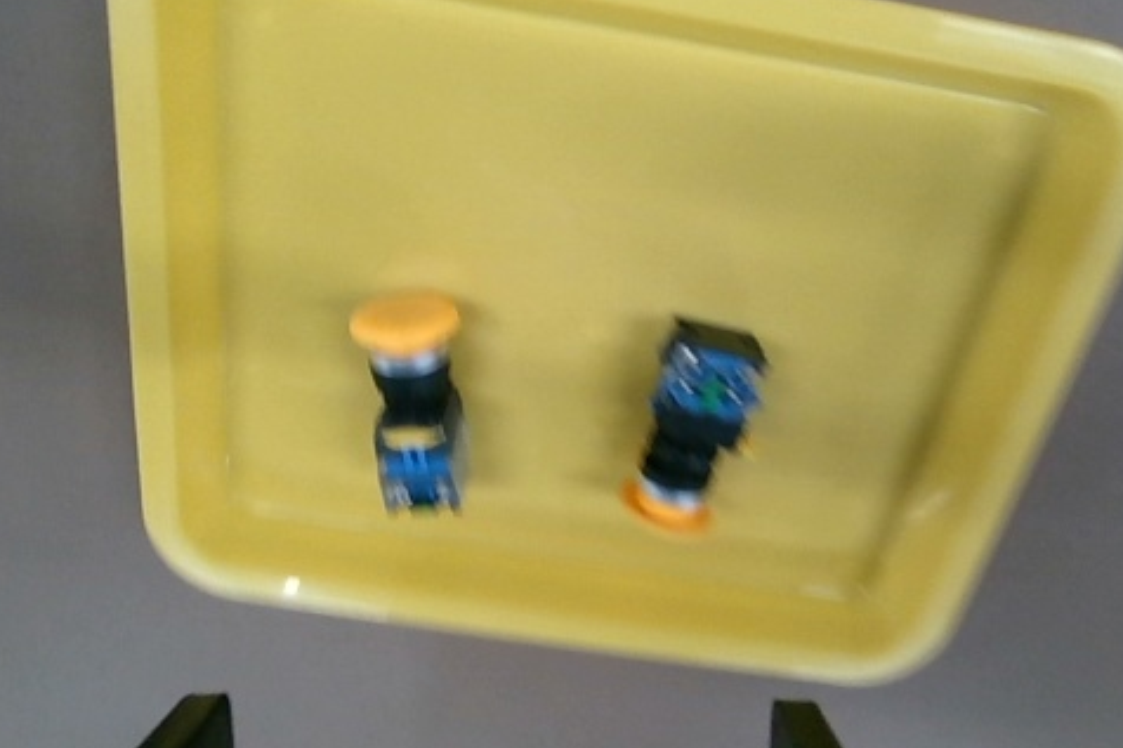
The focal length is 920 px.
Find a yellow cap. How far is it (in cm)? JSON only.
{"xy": [402, 326], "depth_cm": 32.7}
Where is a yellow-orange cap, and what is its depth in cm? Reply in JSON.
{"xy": [685, 517], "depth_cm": 35.6}
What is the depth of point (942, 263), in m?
0.337
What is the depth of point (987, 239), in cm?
33.2
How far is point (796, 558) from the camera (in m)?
0.402
